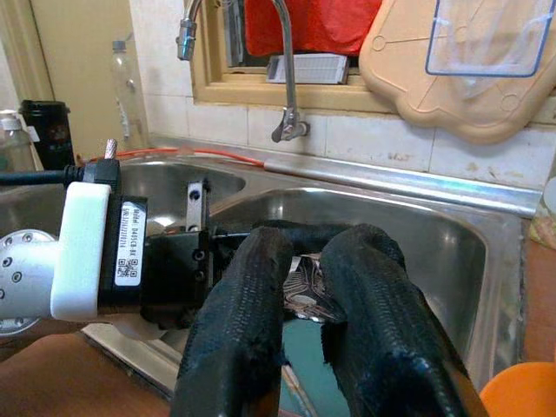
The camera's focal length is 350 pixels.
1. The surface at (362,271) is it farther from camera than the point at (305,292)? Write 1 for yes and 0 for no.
0
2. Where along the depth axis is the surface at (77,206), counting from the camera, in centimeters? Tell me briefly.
Estimated at 12.3 centimetres.
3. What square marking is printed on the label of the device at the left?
A QR-style code
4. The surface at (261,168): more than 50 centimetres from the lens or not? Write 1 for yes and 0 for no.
1
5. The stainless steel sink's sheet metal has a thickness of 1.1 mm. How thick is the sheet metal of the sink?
The sink's sheet metal is 1.1 mm thick.
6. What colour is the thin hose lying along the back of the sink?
The thin hose is orange-red.
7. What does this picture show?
A robot gripper with black fingers reaches over a stainless steel kitchen sink, with another robot arm carrying a camera module at the left and a tap by the tiled wall behind.
